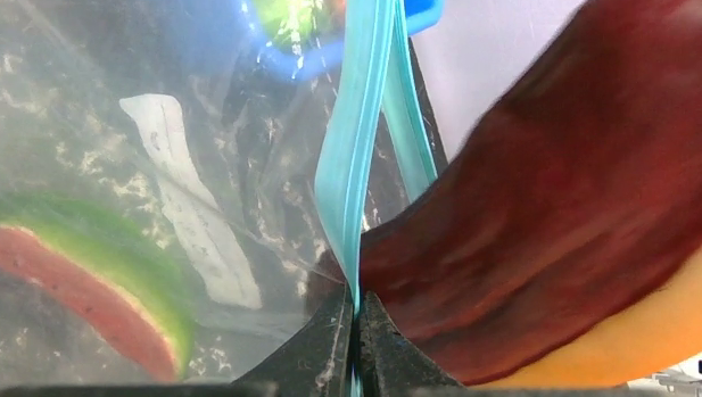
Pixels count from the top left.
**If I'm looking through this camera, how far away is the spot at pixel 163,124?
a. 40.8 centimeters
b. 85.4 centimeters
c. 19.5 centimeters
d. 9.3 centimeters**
a

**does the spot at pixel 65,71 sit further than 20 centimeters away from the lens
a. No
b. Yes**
b

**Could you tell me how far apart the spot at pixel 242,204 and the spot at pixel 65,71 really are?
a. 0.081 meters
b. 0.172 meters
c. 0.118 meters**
b

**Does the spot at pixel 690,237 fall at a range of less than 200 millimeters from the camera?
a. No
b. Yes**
b

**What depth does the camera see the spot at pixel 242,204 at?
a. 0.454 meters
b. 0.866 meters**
a

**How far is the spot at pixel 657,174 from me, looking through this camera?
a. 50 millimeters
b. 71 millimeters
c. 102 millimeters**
c

